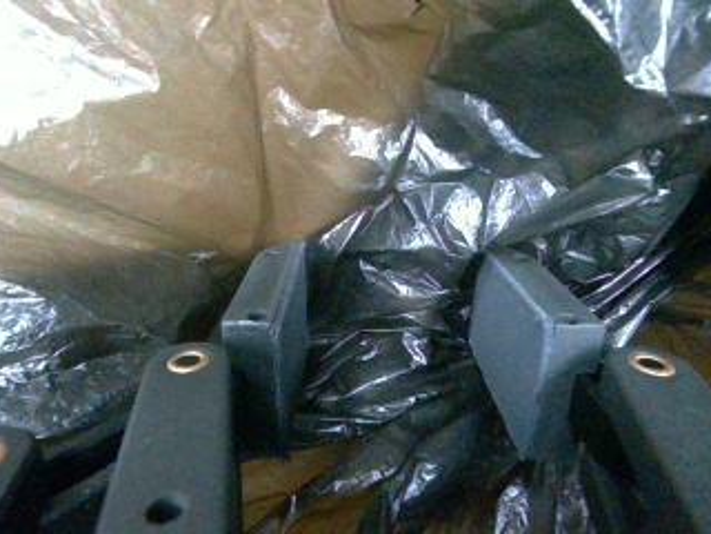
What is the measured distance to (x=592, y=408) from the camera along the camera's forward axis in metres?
0.069

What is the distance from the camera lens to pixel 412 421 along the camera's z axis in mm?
108

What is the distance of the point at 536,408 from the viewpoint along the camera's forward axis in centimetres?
7.7

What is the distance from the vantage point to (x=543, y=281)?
8.4 centimetres

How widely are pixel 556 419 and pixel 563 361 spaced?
11 millimetres

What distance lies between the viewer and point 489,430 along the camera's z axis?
0.338ft

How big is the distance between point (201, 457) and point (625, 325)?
8.3 cm

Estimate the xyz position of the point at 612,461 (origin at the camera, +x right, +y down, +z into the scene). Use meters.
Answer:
(0.034, 0.026, 0.065)

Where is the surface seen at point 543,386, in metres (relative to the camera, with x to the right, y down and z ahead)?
(0.029, 0.018, 0.075)

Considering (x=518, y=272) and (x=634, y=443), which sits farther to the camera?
(x=518, y=272)

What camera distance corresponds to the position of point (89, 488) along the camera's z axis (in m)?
0.062

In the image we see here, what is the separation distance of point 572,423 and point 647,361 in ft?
0.048

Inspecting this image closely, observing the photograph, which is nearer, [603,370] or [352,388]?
[603,370]

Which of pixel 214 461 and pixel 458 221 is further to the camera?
pixel 458 221

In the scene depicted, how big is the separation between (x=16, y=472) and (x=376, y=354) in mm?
68

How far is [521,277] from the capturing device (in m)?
0.085

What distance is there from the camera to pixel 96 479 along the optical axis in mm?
64

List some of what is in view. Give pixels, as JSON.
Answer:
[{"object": "bag", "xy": [409, 210]}]
